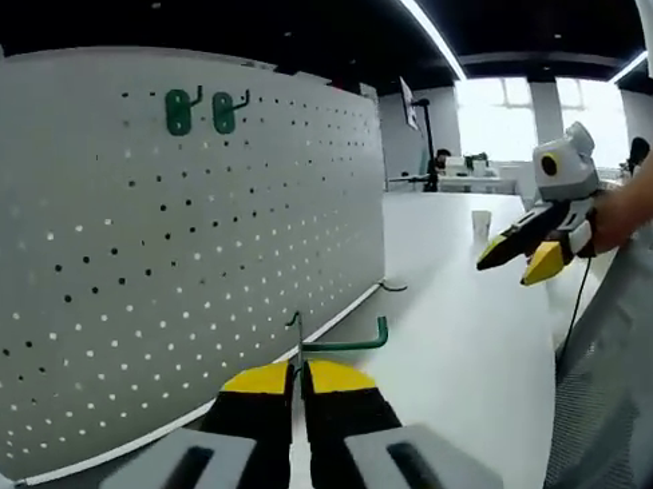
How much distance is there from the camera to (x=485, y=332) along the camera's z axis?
371 millimetres

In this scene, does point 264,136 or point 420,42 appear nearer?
point 264,136

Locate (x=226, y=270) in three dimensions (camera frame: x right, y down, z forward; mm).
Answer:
(-100, 27, 274)

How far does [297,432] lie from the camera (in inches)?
9.52

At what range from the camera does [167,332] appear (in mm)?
224

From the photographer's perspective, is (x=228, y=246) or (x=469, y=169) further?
(x=469, y=169)

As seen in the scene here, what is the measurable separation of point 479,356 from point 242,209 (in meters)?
0.354

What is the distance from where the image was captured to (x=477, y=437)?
20.2cm

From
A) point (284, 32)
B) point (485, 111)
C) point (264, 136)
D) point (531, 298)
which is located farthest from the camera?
point (485, 111)

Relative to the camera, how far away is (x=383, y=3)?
2.275 meters

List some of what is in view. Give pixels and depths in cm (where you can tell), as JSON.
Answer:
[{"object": "upright white pegboard", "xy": [129, 265], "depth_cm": 19.0}, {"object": "seated person", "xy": [439, 160]}]

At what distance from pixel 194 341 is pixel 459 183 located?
378.7 centimetres

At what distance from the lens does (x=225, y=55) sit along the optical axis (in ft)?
8.772

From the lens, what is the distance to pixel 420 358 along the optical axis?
343 millimetres

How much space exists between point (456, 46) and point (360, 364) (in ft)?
16.256

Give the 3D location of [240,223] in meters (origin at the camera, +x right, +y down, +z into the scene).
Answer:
(-0.088, -0.021, 0.281)

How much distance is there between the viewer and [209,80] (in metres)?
0.225

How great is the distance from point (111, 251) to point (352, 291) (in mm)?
389
